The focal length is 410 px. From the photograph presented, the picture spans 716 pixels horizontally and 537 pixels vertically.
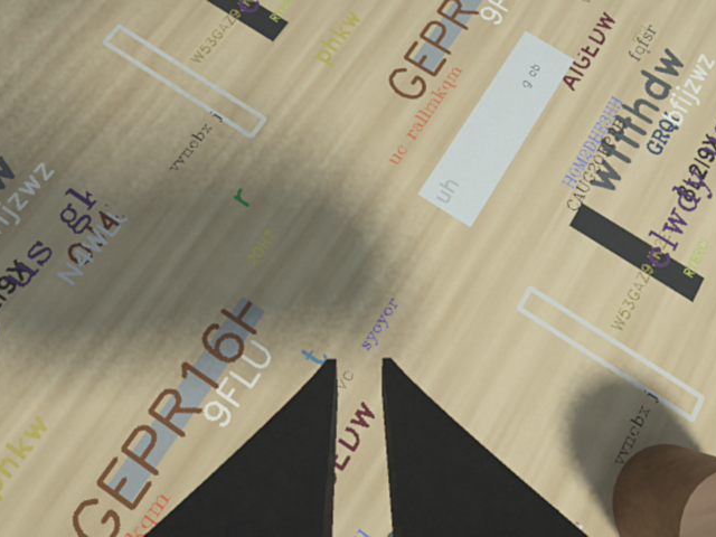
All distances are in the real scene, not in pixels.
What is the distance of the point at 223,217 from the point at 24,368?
7.6 centimetres

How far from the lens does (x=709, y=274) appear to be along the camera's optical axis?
5.67 inches

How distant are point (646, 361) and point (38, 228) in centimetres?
20.4

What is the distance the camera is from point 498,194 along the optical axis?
14.4 centimetres

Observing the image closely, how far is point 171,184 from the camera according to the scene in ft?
0.445

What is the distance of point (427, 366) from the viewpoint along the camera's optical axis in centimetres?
13.1

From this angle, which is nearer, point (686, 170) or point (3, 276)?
point (3, 276)

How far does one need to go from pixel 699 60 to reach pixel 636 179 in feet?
0.191

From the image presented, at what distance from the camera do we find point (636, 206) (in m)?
0.147

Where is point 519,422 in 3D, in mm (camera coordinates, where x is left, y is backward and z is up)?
(-51, -130, -49)

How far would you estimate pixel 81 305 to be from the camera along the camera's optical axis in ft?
0.414

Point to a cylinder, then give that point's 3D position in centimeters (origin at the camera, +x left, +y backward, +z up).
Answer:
[705, 498], at (-8.8, -10.6, -5.9)

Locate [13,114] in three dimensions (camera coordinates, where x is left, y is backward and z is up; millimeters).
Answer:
(119, -136, 53)

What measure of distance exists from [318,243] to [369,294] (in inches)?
0.96

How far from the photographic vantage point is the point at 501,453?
0.419 feet

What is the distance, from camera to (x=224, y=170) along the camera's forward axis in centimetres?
13.8
